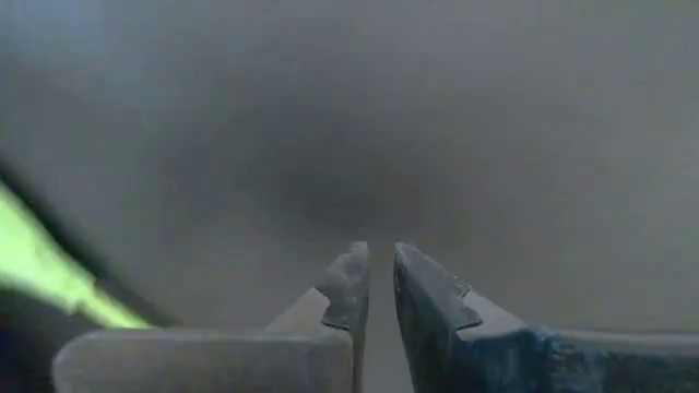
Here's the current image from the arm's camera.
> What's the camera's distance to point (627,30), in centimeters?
I'd say 12 centimeters.
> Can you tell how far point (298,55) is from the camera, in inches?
About 4 inches from the camera.
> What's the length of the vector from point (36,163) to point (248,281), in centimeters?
About 7 centimeters apart.
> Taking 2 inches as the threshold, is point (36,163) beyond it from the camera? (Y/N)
Y.
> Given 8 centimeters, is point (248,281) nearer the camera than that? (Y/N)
N.
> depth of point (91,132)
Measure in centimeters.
Maybe 10 centimeters.
